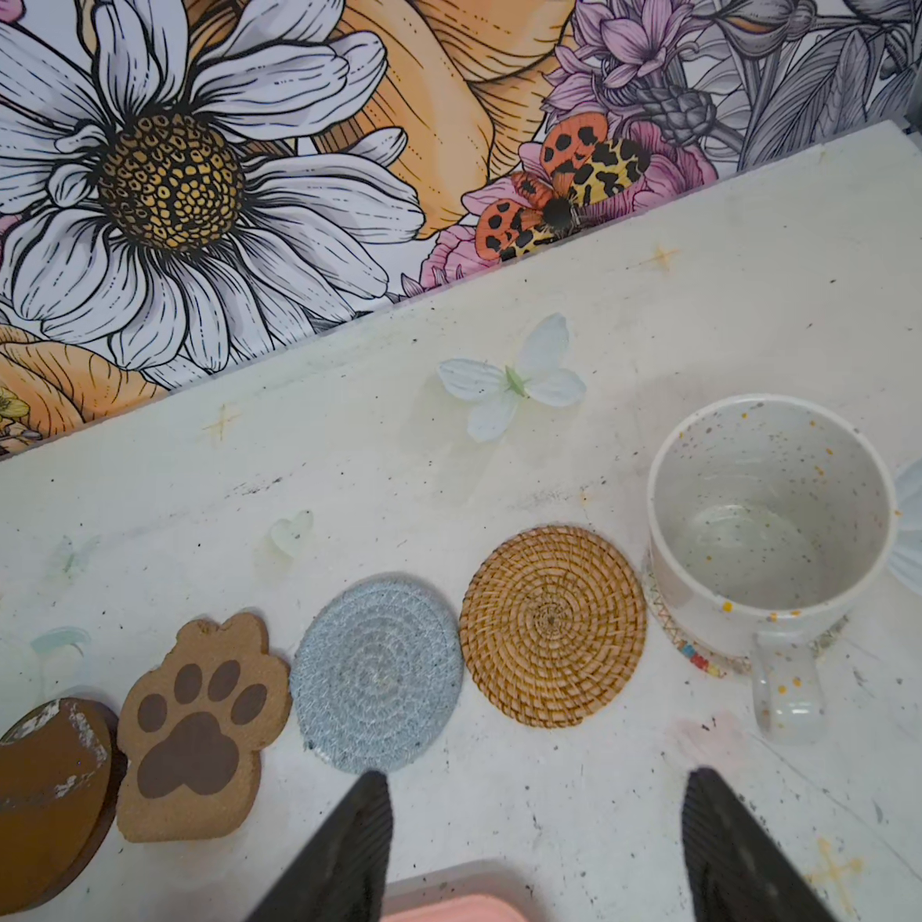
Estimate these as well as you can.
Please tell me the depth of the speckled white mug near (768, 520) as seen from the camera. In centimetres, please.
Roughly 28.4 cm.

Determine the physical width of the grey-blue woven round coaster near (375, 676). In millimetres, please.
108 mm wide.

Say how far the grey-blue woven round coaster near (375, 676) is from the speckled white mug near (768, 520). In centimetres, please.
Around 23.5 cm, point to point.

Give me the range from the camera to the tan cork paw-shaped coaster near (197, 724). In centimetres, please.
31.7 cm or so.

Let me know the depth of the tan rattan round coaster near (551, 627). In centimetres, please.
Estimated at 29.7 cm.

